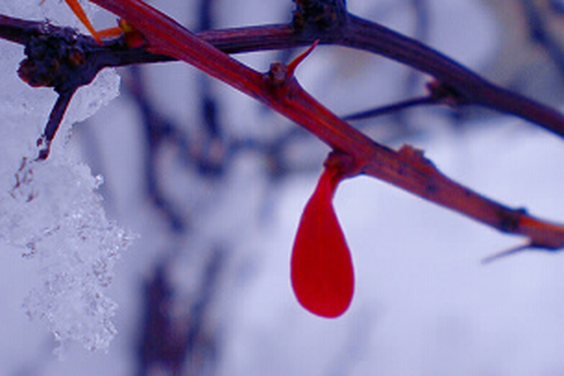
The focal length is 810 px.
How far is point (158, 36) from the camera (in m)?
0.068
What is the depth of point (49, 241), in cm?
7.6
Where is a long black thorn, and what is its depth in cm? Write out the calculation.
Position in the image: (392, 108)
Opposite edges: (341, 119), (439, 99)
Apparent span = sqrt((439 - 341)**2 + (119 - 99)**2) = 100 px
Physical span ~ 1.2 cm
Depth = focal length * physical span / apparent span = 810 * 1.2 / 100 = 9.7 cm
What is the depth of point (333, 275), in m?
0.077
